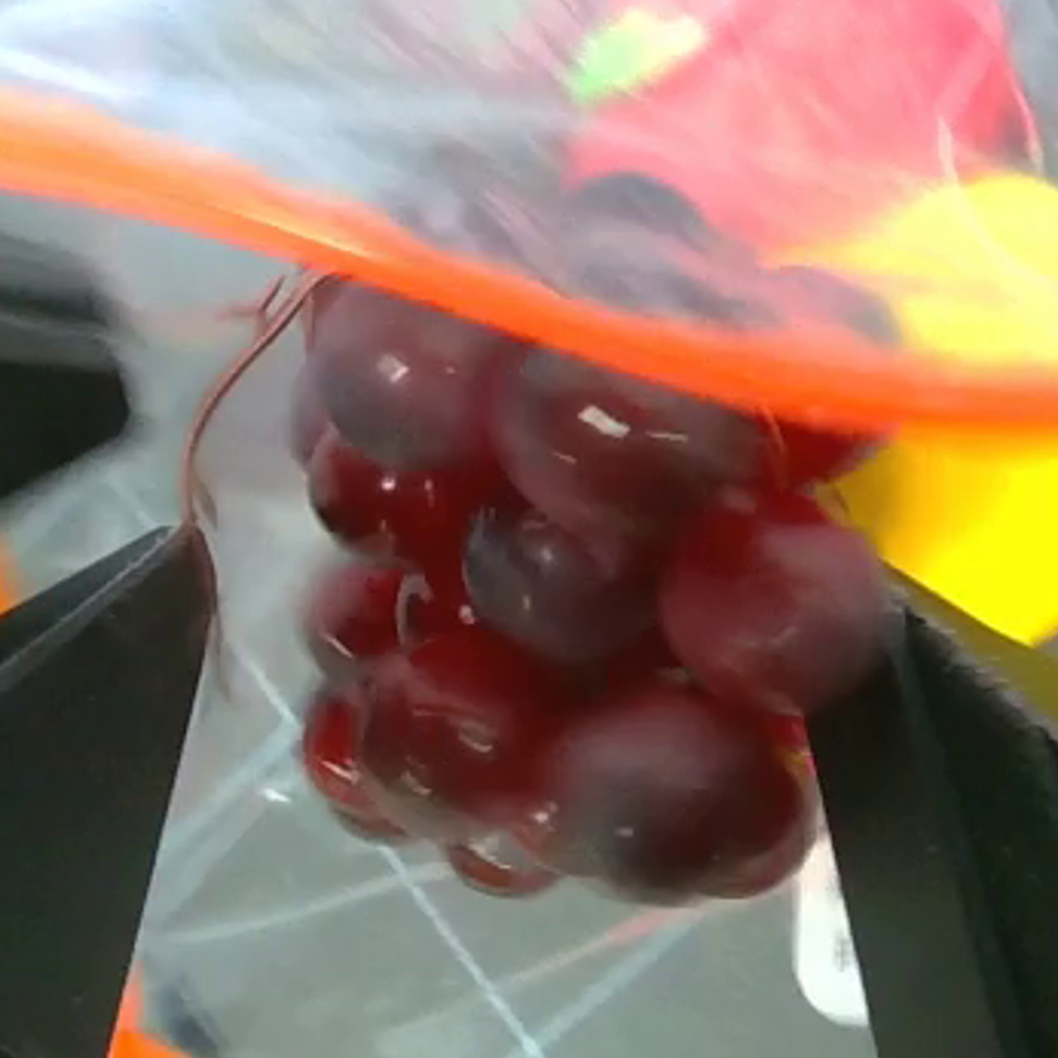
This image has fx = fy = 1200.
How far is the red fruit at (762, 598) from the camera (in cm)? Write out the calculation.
Physical span ≈ 2.1 cm
Edge pixels: (665, 578), (886, 625)
Span in pixels = √((886 − 665)² + (625 − 578)²) = 226 px
Depth = focal length × physical span / span in pixels = 1200 × 2.1 / 226 = 11.2 cm
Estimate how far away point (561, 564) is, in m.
0.11
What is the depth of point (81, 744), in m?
0.11
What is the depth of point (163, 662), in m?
0.13
